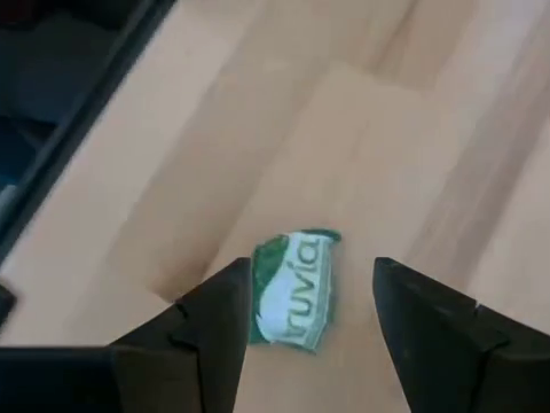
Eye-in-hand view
Prompt: Would you say the spot at pixel [298, 353] sits under 100 millimetres away from the camera?
A. Yes B. No
Response: B. No

Prompt: Is the spot at pixel [81, 283] more than 400 millimetres from where the picture was taken?
A. No B. Yes
Response: A. No

Prompt: Does the spot at pixel [534, 291] appear closer to the camera than the spot at pixel [149, 234] in this picture?
A. Yes B. No
Response: A. Yes

Prompt: The spot at pixel [64, 327] closer than 82 millimetres to the lens?
A. No B. Yes
Response: A. No

